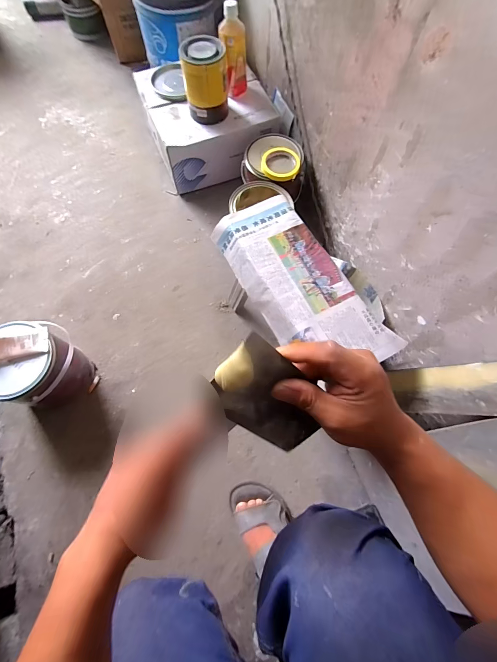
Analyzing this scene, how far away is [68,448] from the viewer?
2.271 ft

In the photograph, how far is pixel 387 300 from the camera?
71.0cm

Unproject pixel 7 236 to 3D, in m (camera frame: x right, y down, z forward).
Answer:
(-0.715, -0.280, 0.887)

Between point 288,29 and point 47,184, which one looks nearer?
point 288,29

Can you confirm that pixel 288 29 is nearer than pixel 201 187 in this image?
Yes

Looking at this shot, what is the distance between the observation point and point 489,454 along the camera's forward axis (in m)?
0.469

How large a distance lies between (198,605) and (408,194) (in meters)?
0.757

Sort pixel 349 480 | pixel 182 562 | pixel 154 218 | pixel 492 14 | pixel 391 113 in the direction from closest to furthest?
pixel 492 14
pixel 391 113
pixel 182 562
pixel 349 480
pixel 154 218

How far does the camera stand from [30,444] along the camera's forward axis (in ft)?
2.256

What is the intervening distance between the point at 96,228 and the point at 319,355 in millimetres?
917

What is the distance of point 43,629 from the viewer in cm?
23.3

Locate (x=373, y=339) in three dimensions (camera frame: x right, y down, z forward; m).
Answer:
(0.223, 0.015, 0.531)

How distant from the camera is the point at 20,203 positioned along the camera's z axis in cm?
92.1

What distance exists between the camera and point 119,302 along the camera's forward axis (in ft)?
2.667

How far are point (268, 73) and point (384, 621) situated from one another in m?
1.189

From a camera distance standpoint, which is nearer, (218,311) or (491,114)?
(491,114)

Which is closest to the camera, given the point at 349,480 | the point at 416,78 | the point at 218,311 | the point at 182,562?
the point at 416,78

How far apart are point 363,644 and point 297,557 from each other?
7.3 centimetres

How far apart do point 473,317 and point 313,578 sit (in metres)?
0.477

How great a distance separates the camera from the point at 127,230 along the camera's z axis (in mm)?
905

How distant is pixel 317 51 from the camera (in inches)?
25.70

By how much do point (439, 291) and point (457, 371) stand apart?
0.150 metres

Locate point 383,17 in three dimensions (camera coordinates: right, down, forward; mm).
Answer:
(217, -505, 479)
